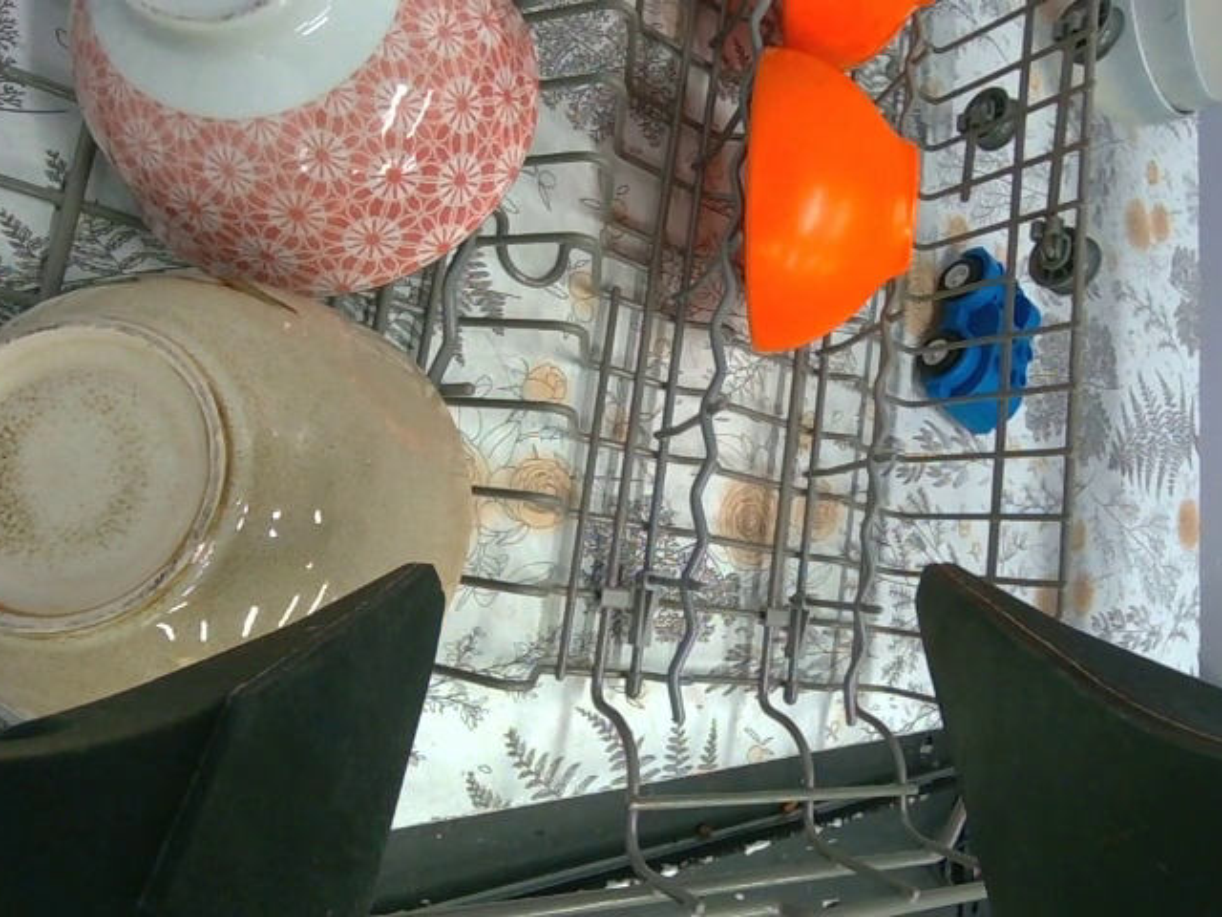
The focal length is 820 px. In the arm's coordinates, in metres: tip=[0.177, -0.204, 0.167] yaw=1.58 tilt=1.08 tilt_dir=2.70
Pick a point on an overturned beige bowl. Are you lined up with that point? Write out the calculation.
Overturned beige bowl: at (130, 497)
Spot straight below the gripper: (391, 539)
Offset right in the image ≈ -0.079 m
Offset up in the image ≈ 0.014 m
Image right, in the arm's axes = (cos(yaw), sin(yaw)) = (cos(1.58), sin(1.58)) = (-0.009, 1.000)
Image up, in the arm's axes = (-sin(yaw), cos(yaw)) = (-1.000, -0.009)
Move = offset right * image right + offset up * image up = -0.079 * (-0.009, 1.000) + 0.014 * (-1.000, -0.009) = (-0.013, -0.079) m
Goal = tip + move = (0.177, -0.204) + (-0.013, -0.079) = (0.164, -0.283) m
Distance to move = sqrt((-0.013)^2 + (-0.079)^2) = 0.080 m
Lined up (within 0.02 m)? 0.080 >= 0.02, so no
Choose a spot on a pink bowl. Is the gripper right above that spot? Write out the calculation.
Pink bowl: at (302, 115)
Spot straight below the gripper: (391, 539)
Offset right in the image ≈ -0.049 m
Offset up in the image ≈ 0.097 m
Image right, in the arm's axes = (cos(yaw), sin(yaw)) = (cos(1.58), sin(1.58)) = (-0.009, 1.000)
Image up, in the arm's axes = (-sin(yaw), cos(yaw)) = (-1.000, -0.009)
Move = offset right * image right + offset up * image up = -0.049 * (-0.009, 1.000) + 0.097 * (-1.000, -0.009) = (-0.097, -0.050) m
Goal = tip + move = (0.177, -0.204) + (-0.097, -0.050) = (0.080, -0.254) m
Distance to move = sqrt((-0.097)^2 + (-0.050)^2) = 0.109 m
Lined up (within 0.02 m)? 0.109 >= 0.02, so no
